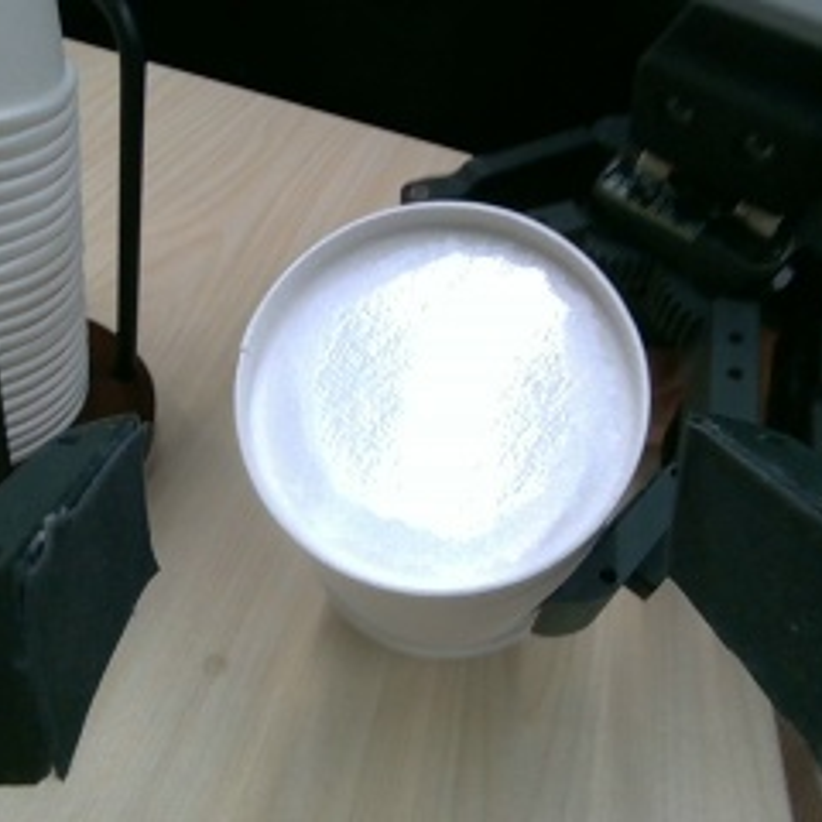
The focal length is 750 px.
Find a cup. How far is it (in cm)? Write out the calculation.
Position in the image: (443, 378)
Endpoints: (317, 566), (566, 239)
Apparent size = √((566 − 317)² + (566 − 239)²) = 411 px
True size ≈ 5.3 cm
Distance from the camera = focal length × true size / apparent size = 750 × 5.3 / 411 = 9.7 cm
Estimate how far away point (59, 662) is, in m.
0.072
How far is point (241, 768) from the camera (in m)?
0.172
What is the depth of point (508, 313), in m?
0.098
